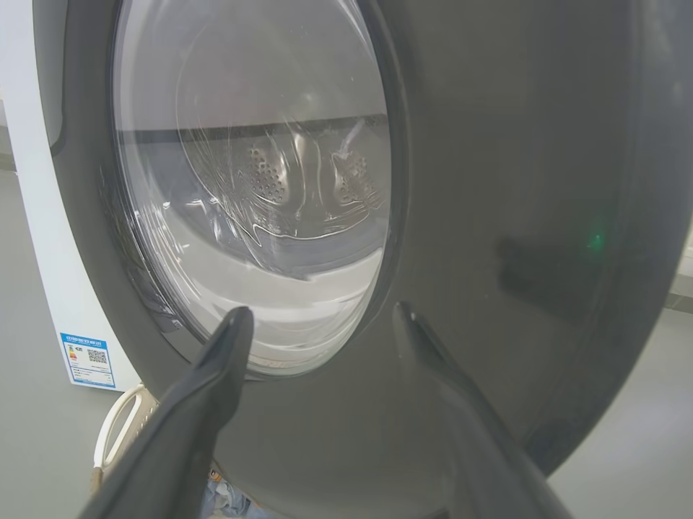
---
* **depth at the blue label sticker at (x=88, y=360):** 502mm.
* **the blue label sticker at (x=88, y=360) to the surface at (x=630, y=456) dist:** 982mm.
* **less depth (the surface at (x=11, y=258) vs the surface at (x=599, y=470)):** The surface at (x=599, y=470).
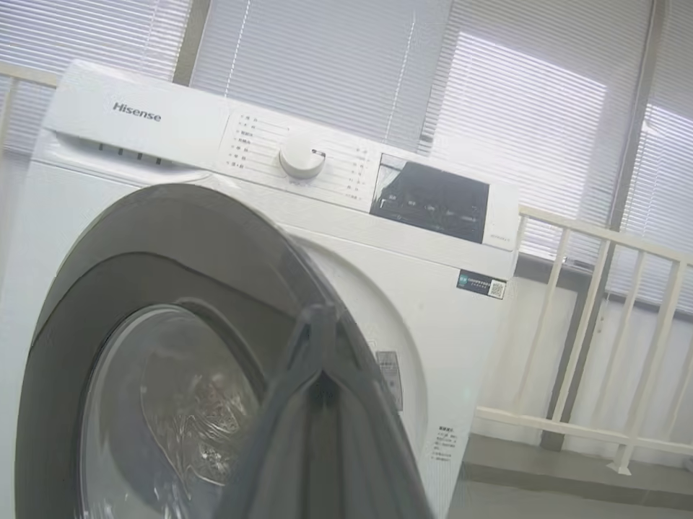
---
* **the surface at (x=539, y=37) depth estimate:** 1249mm.
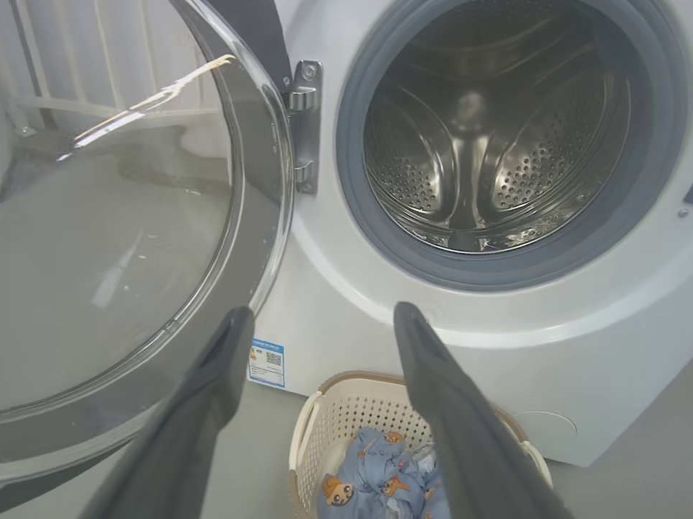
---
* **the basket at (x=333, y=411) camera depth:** 524mm.
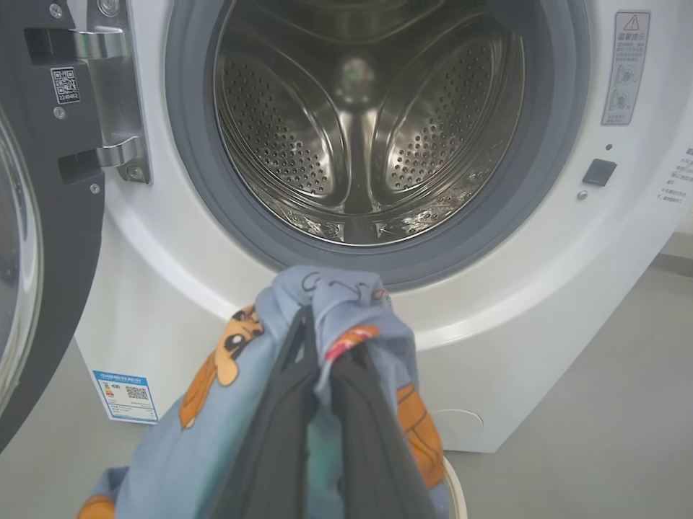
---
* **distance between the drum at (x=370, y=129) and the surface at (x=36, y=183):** 476mm.
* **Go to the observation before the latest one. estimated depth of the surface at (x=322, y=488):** 446mm.
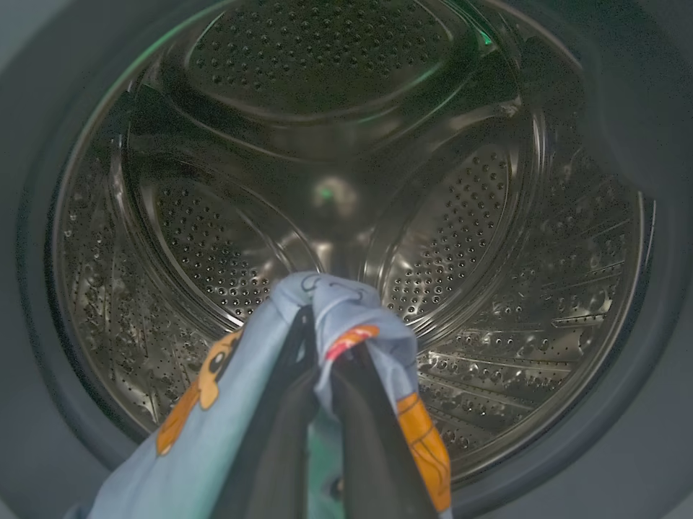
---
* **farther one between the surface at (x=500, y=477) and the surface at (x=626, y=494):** The surface at (x=500, y=477).
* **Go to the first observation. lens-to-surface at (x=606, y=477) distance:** 648mm.
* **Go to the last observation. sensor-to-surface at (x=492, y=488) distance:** 226mm.
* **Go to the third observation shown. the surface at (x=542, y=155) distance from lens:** 625mm.
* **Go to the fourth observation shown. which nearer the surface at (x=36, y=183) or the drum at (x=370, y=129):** The surface at (x=36, y=183).
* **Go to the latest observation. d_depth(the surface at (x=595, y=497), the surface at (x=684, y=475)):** 33mm.
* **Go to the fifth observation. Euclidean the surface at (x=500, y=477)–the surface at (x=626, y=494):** 77mm.
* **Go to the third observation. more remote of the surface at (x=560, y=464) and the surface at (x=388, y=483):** The surface at (x=560, y=464).
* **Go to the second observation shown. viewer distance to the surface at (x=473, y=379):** 458mm.
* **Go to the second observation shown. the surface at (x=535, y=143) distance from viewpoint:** 1264mm.
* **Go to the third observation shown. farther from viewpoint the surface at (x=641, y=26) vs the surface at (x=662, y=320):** The surface at (x=662, y=320).
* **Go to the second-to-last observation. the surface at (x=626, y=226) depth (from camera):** 315mm.
